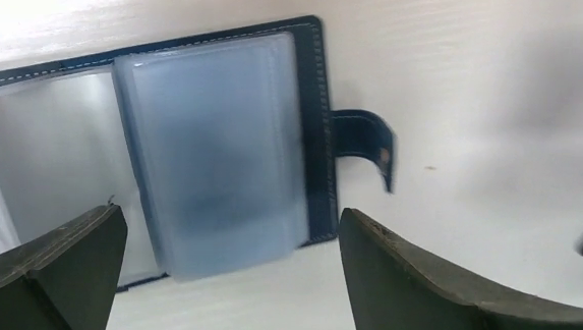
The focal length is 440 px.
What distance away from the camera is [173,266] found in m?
0.186

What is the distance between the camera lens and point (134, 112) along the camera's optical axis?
0.162 m

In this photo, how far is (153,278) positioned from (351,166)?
4.13 inches

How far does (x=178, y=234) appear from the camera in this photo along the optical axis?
0.595ft

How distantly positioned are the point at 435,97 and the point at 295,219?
83 millimetres

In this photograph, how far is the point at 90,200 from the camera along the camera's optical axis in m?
0.178

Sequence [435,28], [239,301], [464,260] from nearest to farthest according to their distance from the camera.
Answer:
[435,28] < [239,301] < [464,260]

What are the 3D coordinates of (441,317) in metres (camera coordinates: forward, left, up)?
(0.074, -0.024, -0.025)

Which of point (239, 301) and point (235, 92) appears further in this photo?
point (239, 301)

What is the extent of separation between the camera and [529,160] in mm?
229

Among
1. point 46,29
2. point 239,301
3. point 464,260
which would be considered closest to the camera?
point 46,29

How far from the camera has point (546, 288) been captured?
10.42 inches

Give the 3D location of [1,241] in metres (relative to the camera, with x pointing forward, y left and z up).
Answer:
(0.173, 0.122, -0.032)

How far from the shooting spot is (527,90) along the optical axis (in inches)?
8.46

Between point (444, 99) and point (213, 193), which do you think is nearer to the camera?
point (213, 193)

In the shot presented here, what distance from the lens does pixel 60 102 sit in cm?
16.2

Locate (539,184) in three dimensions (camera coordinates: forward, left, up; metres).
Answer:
(0.236, -0.124, -0.010)

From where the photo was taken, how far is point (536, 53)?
0.687 ft

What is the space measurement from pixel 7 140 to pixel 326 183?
0.133 m

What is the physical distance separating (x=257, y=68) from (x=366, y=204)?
0.285 ft

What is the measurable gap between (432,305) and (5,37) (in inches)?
6.40

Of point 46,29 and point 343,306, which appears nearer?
point 46,29
